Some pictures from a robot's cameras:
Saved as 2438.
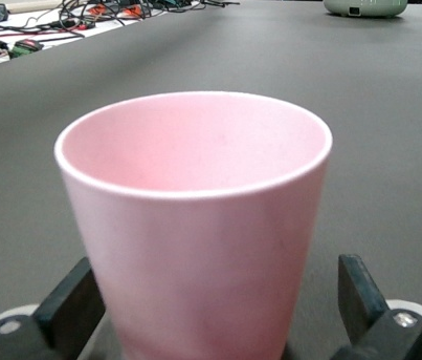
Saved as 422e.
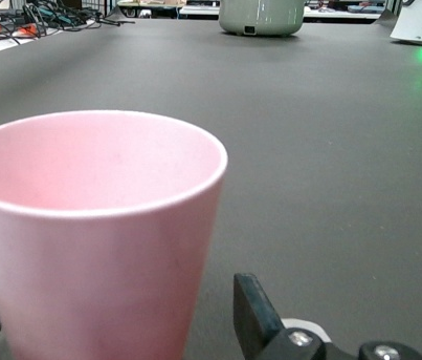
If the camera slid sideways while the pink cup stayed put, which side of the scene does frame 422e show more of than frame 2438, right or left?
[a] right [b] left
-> [a] right
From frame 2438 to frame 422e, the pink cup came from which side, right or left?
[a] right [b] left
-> [a] right
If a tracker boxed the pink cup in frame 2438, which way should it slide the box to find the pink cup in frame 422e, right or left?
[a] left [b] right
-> [a] left
